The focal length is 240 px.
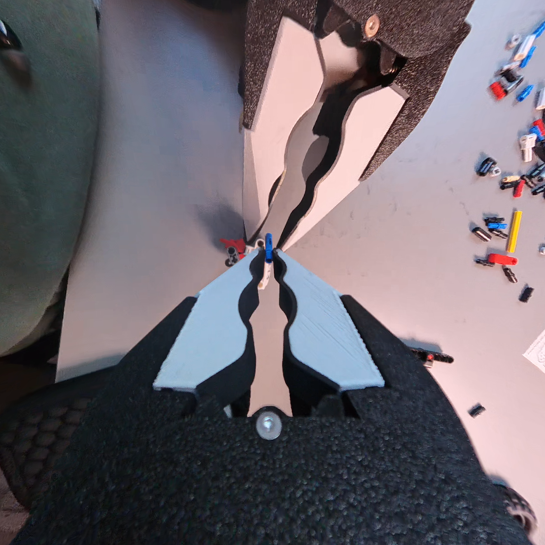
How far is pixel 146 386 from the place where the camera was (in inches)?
2.48

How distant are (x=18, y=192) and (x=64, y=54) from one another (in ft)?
0.33

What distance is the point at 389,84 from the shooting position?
11.1 cm

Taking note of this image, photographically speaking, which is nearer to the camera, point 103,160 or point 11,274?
point 11,274

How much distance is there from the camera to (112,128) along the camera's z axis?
8.09 inches

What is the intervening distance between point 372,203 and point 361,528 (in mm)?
229

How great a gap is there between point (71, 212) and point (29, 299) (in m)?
0.08

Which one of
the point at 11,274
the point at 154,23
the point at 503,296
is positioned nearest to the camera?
the point at 11,274

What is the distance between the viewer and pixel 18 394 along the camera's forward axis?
28.3cm

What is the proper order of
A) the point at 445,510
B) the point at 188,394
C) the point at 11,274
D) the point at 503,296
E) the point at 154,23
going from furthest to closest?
1. the point at 503,296
2. the point at 154,23
3. the point at 11,274
4. the point at 188,394
5. the point at 445,510

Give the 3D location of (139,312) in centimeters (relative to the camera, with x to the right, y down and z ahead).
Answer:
(-12.7, 3.7, 22.4)

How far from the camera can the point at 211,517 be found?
3.9 centimetres

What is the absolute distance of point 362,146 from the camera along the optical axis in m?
0.12

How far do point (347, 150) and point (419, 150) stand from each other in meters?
0.15

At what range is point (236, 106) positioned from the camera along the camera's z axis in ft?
0.68

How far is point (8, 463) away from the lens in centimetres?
21.0

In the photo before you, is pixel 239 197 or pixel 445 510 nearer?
pixel 445 510

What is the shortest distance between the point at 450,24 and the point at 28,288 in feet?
1.01

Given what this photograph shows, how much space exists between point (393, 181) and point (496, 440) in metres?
0.30

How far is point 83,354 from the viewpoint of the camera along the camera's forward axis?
0.737ft

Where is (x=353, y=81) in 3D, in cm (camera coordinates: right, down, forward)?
(4.3, -10.1, 12.5)

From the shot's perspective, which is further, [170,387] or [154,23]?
[154,23]

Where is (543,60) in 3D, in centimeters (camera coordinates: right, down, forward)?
(24.6, -19.3, 21.6)
